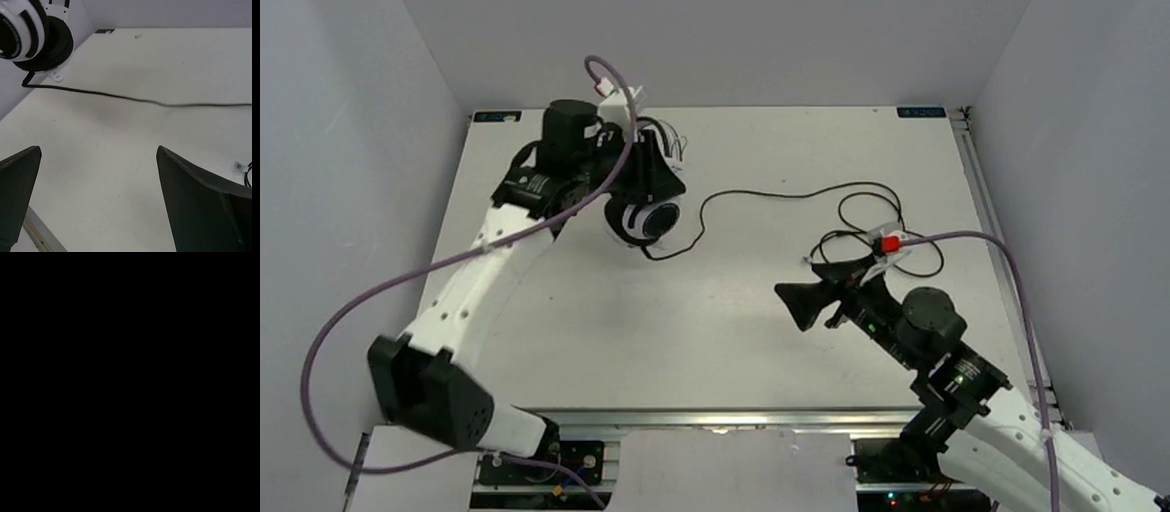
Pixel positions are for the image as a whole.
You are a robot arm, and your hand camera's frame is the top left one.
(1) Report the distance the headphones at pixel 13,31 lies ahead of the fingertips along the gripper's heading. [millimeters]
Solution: The headphones at pixel 13,31 is 156 mm ahead.
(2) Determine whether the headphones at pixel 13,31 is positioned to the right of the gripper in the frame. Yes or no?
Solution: No.
